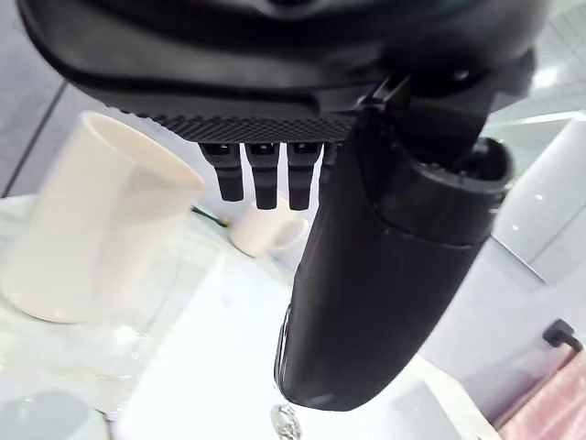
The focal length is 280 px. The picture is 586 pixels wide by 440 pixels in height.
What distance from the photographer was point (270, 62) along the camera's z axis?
47mm

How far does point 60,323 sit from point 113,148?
11.6 centimetres

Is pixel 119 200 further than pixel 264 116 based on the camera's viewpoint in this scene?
Yes

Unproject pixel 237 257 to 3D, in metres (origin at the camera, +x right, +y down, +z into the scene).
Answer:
(-0.106, 0.037, 0.429)

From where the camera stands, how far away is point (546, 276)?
1.954 feet

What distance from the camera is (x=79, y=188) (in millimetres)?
146

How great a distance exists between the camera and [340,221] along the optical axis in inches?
1.88

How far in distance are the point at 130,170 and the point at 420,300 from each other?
0.506 feet

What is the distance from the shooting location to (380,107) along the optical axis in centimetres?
4.7

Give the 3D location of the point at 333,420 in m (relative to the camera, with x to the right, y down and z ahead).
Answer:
(0.042, 0.287, 0.432)

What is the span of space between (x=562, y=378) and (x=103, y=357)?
84.9cm

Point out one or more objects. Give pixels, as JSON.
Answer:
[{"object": "larger white cup", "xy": [92, 230]}]

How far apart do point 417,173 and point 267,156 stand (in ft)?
0.318

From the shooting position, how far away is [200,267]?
332mm

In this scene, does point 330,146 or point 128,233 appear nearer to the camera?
point 330,146

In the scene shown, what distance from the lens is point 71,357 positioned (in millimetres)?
163

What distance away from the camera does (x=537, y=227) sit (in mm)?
570

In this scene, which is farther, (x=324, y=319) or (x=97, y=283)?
(x=97, y=283)
